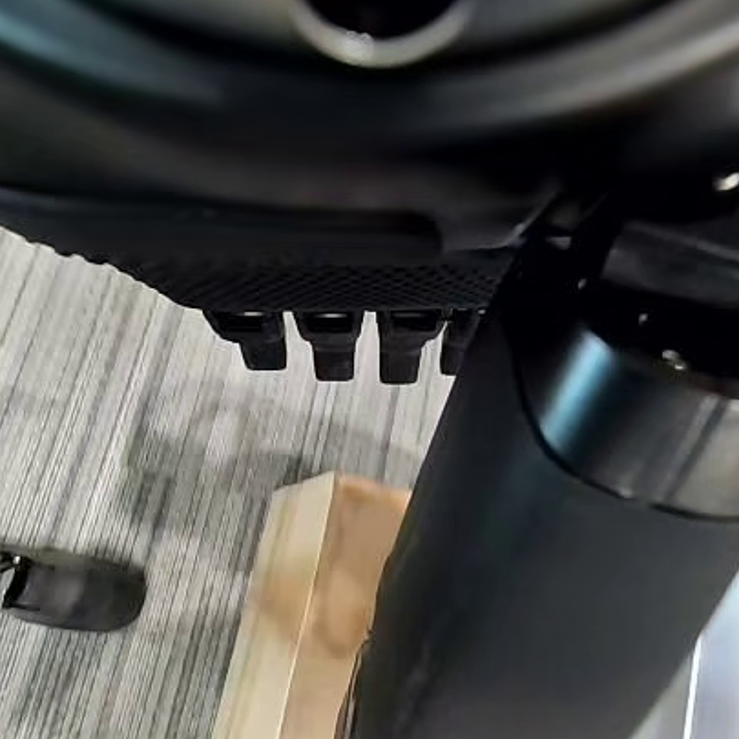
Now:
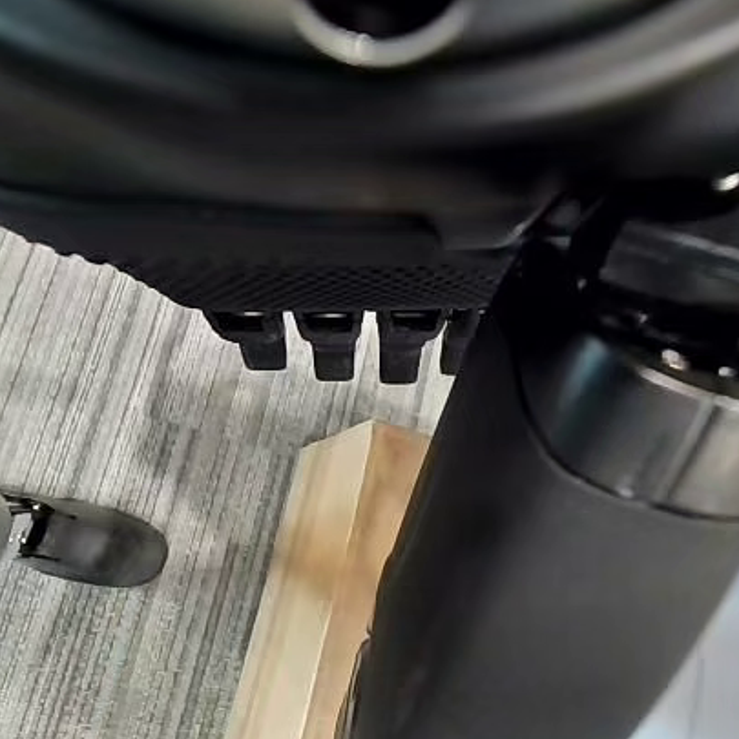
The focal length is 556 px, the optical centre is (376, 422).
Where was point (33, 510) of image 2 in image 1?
[15, 563]
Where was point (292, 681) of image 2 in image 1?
[263, 719]
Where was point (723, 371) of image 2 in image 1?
on the gripper
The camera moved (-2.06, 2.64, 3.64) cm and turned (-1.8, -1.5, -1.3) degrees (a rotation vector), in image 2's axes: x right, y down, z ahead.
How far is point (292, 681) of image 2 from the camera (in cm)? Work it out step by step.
Same point in image 1: (263, 719)
Lens distortion: small
With the camera's turn undone = (263, 719) rotated by (1.8, 1.5, 1.3) degrees = (273, 693)
Parallax in x = 273 − 292 = -19 px
Pixels from centre = 273 − 376 = -103 px
Depth = (focal length × move right − pixels from centre × move ahead) ÷ parallax = (556 × (-2.06) − (-103) × 3.64) ÷ (-19) = (-1145.36 − (-374.92)) ÷ (-19) = -770.44 ÷ (-19) = 40.5 cm
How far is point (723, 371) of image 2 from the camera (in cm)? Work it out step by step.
Same point in image 1: it moves with the camera, so can't triangulate
Depth ≈ 5.9 cm
